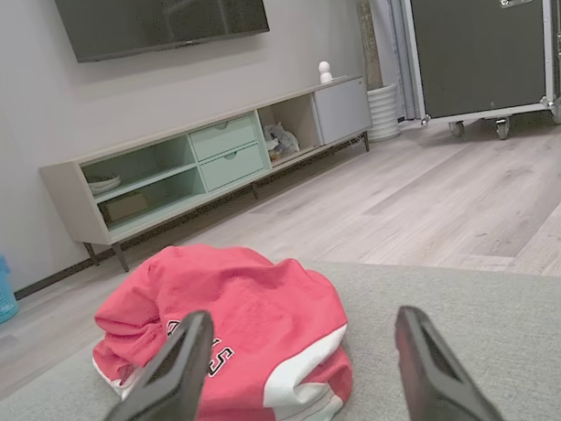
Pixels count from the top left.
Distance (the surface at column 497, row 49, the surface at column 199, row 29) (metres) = 1.54
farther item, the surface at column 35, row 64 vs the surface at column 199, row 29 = surface at column 199, row 29
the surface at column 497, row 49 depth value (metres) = 2.38
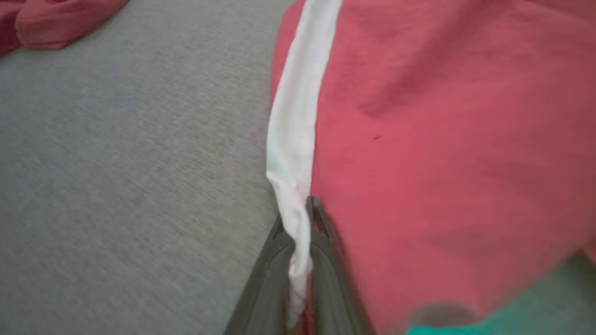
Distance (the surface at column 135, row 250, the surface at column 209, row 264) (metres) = 0.03
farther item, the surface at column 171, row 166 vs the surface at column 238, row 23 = surface at column 238, row 23
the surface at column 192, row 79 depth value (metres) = 0.14
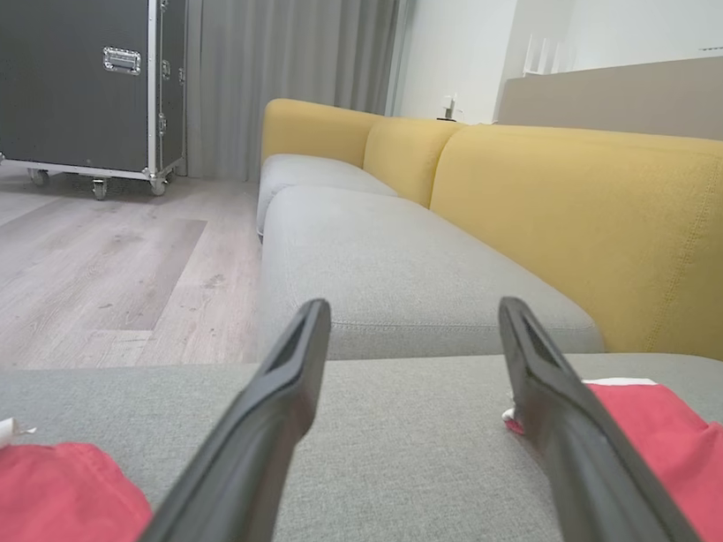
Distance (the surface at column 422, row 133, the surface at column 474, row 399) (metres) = 1.60
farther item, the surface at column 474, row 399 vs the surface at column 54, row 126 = surface at column 54, row 126
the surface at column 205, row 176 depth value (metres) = 3.41
